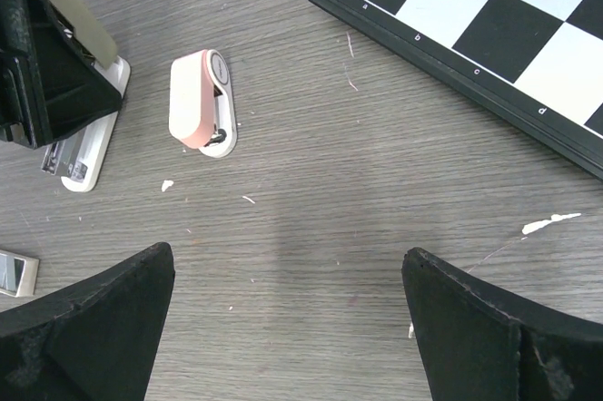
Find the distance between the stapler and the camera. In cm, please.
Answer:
22.7
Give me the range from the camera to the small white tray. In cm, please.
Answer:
30.6
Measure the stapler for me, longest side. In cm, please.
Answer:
6.2
